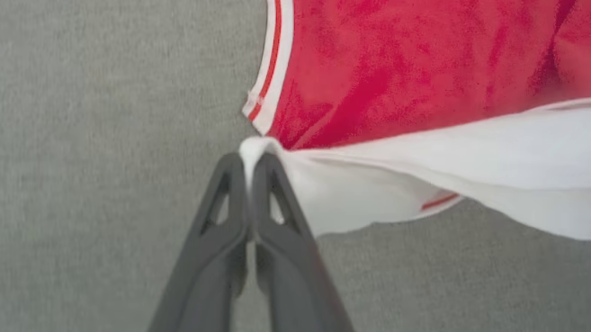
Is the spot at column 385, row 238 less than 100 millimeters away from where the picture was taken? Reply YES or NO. NO
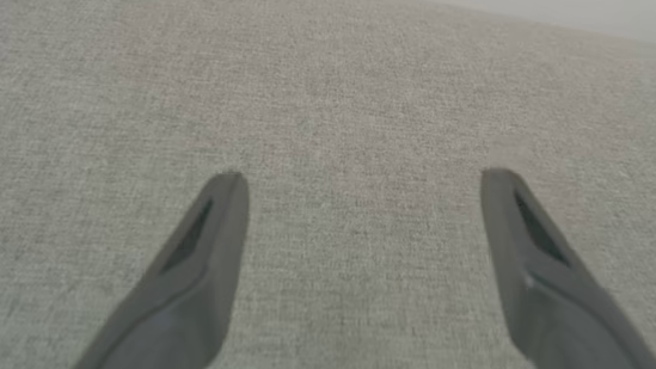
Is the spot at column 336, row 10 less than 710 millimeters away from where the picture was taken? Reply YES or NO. YES
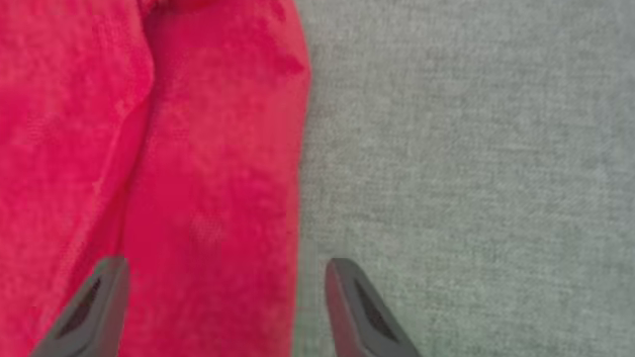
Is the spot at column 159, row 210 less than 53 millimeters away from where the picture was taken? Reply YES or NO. NO
